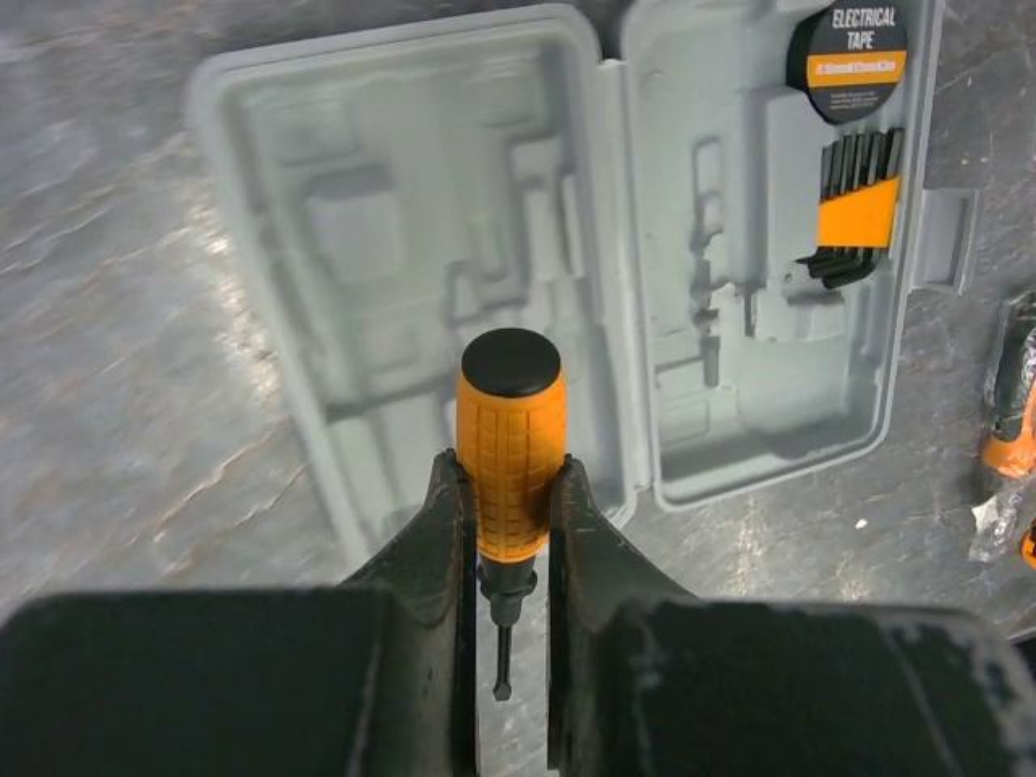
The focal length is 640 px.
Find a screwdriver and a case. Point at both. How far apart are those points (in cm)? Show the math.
Screwdriver: pixel (512, 421), depth: about 11.7 cm
Case: pixel (437, 182), depth: about 22.0 cm
Offset across the image: about 8.3 cm
Depth offset = 22.0 - 11.7 = 10.3 cm
Distance = sqrt(offset across the image^2 + depth offset^2) = sqrt(8.3^2 + 10.3^2) = 13.2 cm
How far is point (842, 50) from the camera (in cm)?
22.2
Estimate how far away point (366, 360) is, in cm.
24.0
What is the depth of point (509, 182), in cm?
22.7
